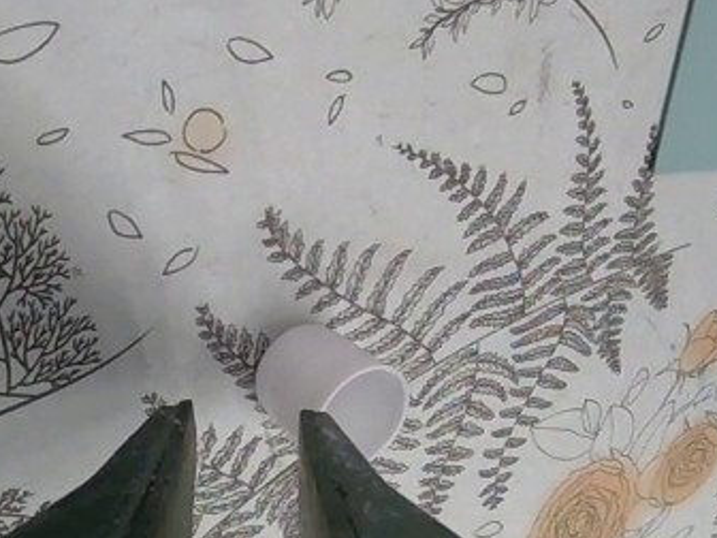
The actual distance between the spot at pixel (679, 534) and the spot at pixel (489, 410) is close to 4 inches.
From the camera's viewpoint, the farther of the spot at pixel (679, 534) and the spot at pixel (705, 291) is the spot at pixel (679, 534).
The camera is separated from the spot at pixel (673, 421) by 10 inches.
